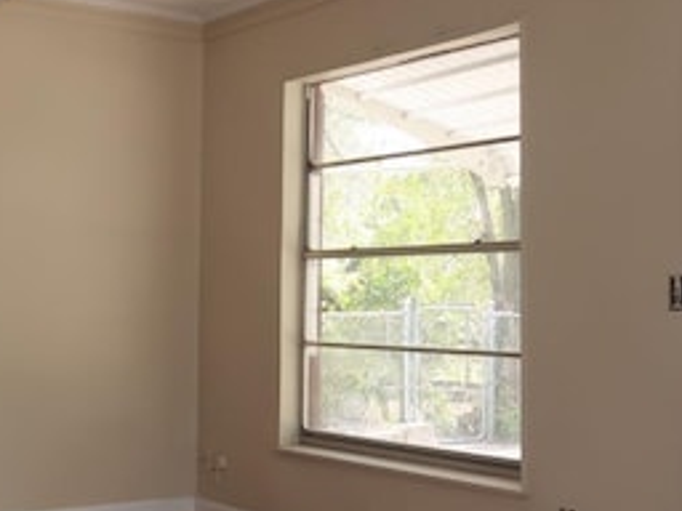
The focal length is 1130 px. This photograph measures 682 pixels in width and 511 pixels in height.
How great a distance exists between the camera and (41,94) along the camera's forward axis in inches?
216

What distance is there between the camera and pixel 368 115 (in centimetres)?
537

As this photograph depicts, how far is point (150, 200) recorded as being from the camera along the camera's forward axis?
5906mm

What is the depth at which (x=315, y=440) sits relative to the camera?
18.0 feet

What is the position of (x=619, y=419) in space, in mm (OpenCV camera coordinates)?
(947, 567, 4090)

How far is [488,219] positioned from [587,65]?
80 centimetres

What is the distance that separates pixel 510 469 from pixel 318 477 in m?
1.04

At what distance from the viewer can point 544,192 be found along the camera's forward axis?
4370 mm

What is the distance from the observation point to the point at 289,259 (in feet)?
18.3

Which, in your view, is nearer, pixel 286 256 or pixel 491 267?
pixel 491 267

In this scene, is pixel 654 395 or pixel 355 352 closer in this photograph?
pixel 654 395

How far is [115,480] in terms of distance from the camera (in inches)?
225

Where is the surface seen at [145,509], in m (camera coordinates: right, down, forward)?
(-1.02, 1.33, 5.80)

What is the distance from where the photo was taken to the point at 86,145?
567 centimetres

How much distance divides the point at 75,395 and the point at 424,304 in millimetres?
1848

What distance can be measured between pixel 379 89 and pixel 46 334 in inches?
79.4

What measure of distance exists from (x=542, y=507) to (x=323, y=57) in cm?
229

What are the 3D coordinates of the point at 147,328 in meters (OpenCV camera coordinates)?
(-1.02, 0.39, 5.87)

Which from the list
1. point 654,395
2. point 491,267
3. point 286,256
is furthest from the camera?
point 286,256

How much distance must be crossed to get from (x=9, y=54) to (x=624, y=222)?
9.93 ft

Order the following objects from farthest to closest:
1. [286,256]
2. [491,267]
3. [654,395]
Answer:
[286,256], [491,267], [654,395]

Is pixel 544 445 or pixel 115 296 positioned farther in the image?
pixel 115 296

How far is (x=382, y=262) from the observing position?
525cm
